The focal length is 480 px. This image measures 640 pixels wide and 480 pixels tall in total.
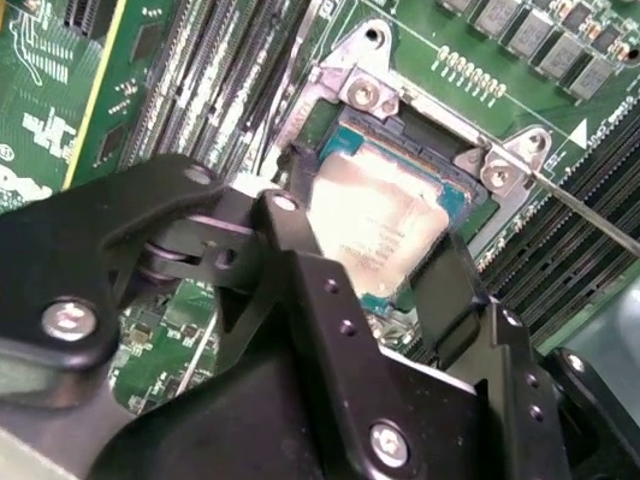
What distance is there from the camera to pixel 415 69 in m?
0.131

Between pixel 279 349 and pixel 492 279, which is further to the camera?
pixel 492 279

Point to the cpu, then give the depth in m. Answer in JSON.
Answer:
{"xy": [381, 209], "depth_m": 0.145}

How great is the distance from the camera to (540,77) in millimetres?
129

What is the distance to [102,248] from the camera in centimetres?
7.8

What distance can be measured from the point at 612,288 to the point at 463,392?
102 mm

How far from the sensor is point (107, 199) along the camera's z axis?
0.089m

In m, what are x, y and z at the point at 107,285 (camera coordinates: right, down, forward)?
(-0.031, 0.007, 0.071)

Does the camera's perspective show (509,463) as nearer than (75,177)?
Yes

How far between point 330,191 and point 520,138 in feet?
0.190

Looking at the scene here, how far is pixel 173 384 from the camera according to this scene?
0.206 metres

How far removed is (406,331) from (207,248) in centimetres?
9.5

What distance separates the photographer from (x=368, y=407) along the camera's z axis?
0.066 metres

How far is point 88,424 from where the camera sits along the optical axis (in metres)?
0.062

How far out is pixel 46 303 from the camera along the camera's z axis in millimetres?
64

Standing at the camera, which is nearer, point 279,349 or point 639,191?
point 279,349

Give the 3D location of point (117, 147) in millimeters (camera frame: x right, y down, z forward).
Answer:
(-58, -26, 138)

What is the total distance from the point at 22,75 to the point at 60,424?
12.0cm
